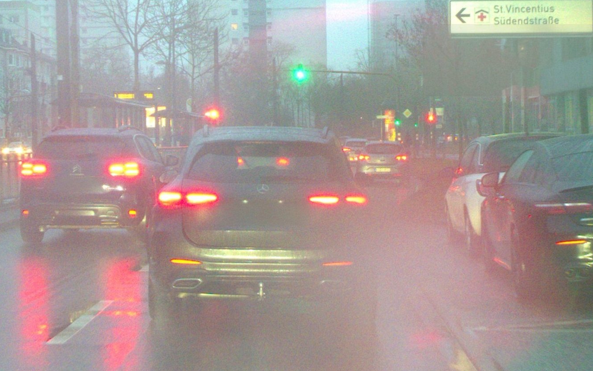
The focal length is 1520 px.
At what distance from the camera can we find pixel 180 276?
11.4 m

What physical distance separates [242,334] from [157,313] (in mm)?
653

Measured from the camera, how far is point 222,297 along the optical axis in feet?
37.2

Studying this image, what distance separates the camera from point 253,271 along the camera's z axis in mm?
11322

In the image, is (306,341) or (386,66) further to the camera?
(386,66)

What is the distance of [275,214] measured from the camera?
11338 mm

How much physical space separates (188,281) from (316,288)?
0.95m

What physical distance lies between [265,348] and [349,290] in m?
0.76

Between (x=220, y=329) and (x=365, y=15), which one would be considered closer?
(x=220, y=329)

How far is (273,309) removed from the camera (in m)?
11.3

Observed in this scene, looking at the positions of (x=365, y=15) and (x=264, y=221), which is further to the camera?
(x=365, y=15)

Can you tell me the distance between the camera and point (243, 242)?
1132 centimetres

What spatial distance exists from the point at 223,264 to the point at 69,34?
1026 inches

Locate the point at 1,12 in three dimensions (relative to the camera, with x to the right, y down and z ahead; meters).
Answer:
(-5.92, -3.46, 30.46)

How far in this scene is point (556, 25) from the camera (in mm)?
28224

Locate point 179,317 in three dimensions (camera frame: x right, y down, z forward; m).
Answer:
(-0.87, 0.97, 11.28)

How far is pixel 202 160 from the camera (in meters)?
11.5

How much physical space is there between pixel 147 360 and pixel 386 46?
17908 millimetres

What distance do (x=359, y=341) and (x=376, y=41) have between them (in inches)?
694

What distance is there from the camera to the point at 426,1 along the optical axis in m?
28.3

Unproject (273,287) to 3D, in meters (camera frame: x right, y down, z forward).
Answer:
(-0.17, 0.75, 11.32)
